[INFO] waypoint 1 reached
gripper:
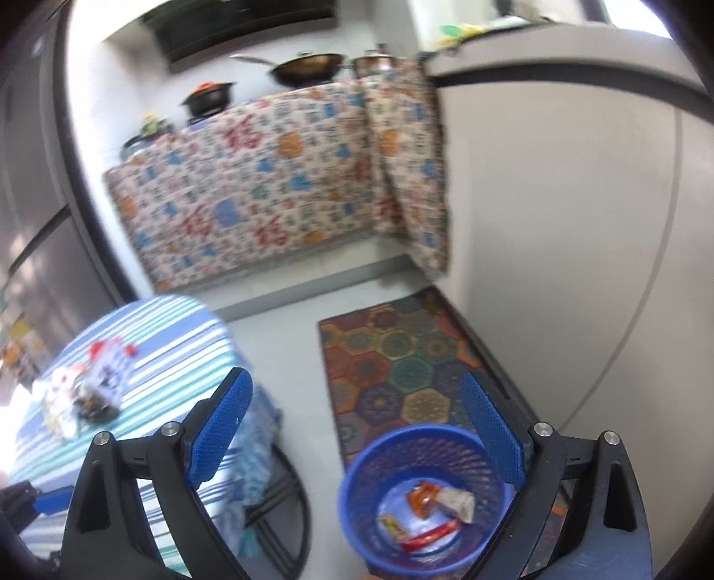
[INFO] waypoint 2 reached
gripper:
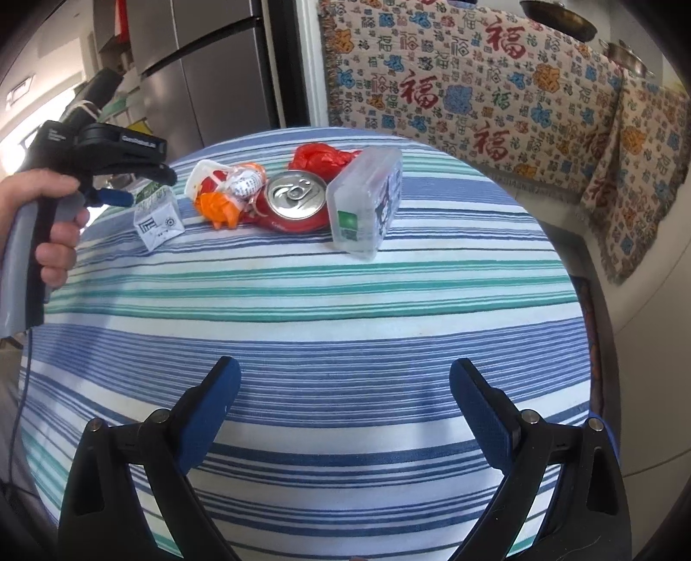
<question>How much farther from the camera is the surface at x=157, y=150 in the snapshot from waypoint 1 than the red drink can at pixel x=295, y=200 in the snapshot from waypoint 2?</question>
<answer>41.3cm</answer>
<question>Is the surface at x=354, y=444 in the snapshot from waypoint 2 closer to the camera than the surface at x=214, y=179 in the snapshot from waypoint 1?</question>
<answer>yes</answer>
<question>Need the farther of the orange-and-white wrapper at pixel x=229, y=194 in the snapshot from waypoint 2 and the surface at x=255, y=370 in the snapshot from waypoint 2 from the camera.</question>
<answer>the orange-and-white wrapper at pixel x=229, y=194 in the snapshot from waypoint 2</answer>
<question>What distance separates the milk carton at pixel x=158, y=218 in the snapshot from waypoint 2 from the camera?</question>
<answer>roughly 21.3cm</answer>
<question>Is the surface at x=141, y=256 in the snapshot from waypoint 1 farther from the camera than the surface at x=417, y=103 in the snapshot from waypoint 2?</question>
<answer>yes</answer>
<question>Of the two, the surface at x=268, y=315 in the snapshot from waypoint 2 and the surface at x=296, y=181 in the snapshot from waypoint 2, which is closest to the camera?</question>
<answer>the surface at x=268, y=315 in the snapshot from waypoint 2</answer>
